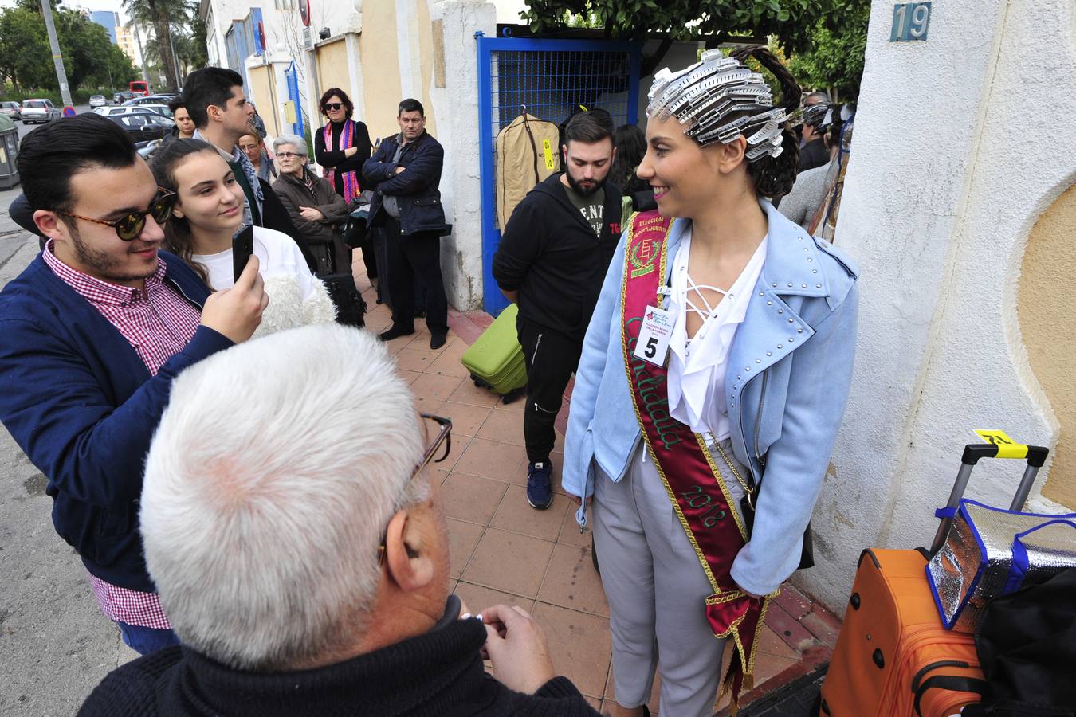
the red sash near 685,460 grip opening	8 cm
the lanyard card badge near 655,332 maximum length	13 cm
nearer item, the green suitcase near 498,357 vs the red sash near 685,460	The red sash
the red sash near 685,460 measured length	81 cm
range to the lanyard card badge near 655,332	122 cm
